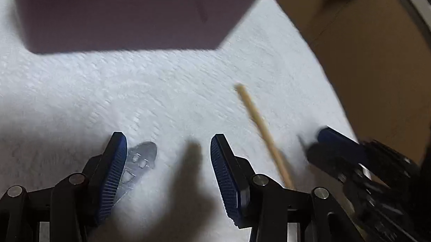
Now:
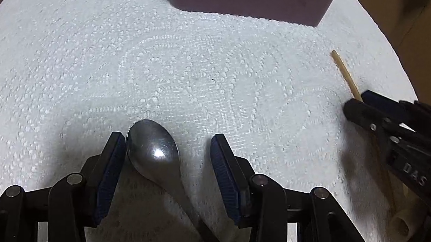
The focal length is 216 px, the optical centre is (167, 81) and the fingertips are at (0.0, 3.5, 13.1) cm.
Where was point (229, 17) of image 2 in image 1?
[97, 57]
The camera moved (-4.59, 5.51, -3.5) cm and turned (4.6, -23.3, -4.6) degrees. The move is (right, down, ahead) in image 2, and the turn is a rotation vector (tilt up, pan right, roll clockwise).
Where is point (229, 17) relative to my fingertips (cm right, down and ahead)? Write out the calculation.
Match in image 1: (97, 57)
Lens distortion: small
With the camera's turn undone = (97, 57) rotated by (-4.6, 23.3, 4.6) degrees = (189, 74)
Shift in y = 74 − 17 = 57 px
Pixels from centre = 74 − 81 = -7 px
Depth = (focal length × move down − pixels from centre × move ahead) / shift = (216 × 5.51 − (-7) × (-3.5)) / 57 = (1190.16 − 24.5) / 57 = 1165.66 / 57 = 20.5 cm
Right of the camera ≈ 6.3 cm
Down from the camera ≈ -6.5 cm
Offset = (right, down, depth) − fingertips = (6.3, -6.5, 20.5) − (0.0, 3.5, 13.1) = (6.3, -10.0, 7.4) cm
Between the fingers? no
